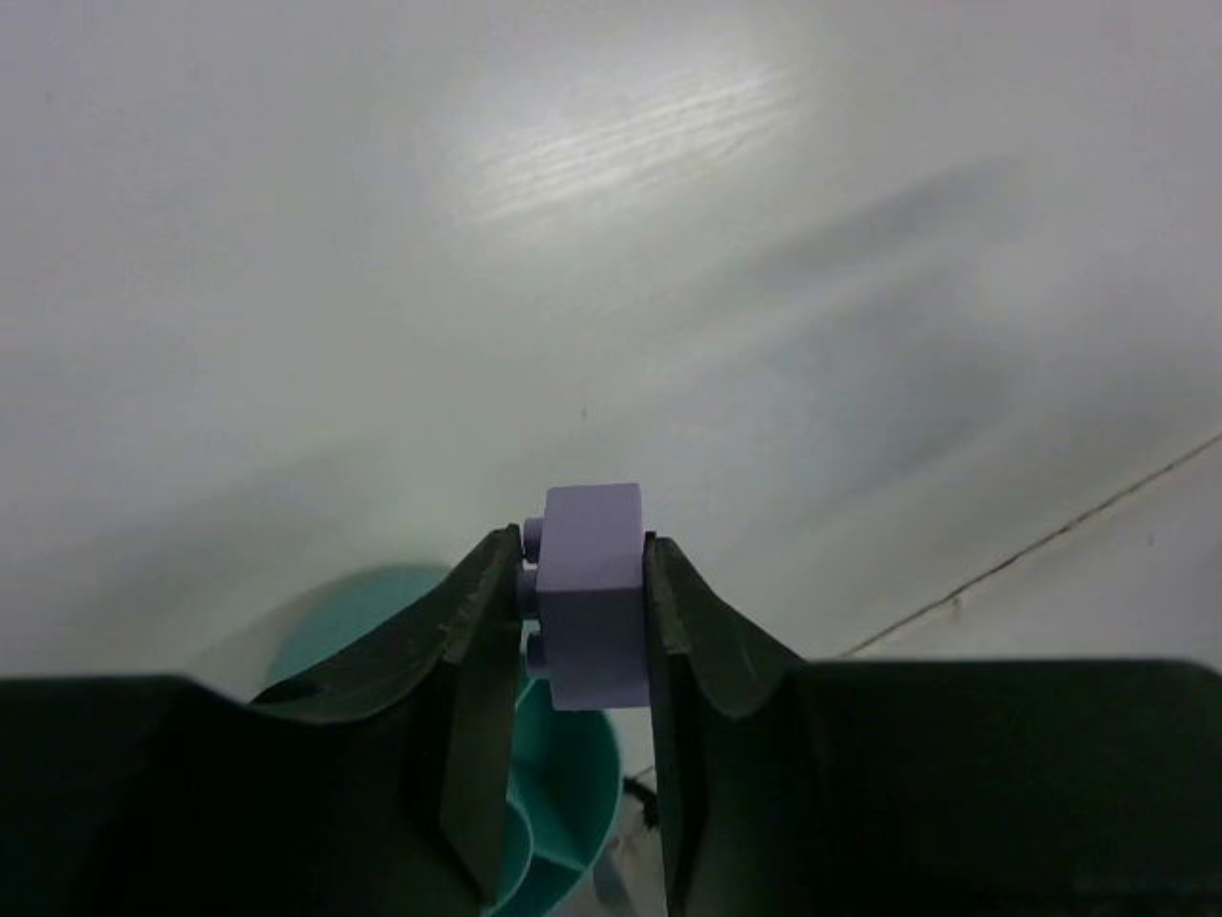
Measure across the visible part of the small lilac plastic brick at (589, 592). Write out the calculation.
Real size ~ 4.2 cm
Endpoints: (586, 485), (594, 708)
Size in pixels = sqrt((594 - 586)**2 + (708 - 485)**2) = 223 px
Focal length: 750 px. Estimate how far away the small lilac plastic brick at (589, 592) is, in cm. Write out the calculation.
Depth = focal length * real size / size in pixels = 750 * 4.2 / 223 = 14.1 cm
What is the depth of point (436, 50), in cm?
30.4
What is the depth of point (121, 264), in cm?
28.6
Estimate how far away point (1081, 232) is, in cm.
43.6
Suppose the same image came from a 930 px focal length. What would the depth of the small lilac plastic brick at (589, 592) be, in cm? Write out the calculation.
Depth = focal length * real size / size in pixels = 930 * 4.2 / 223 = 17.5 cm
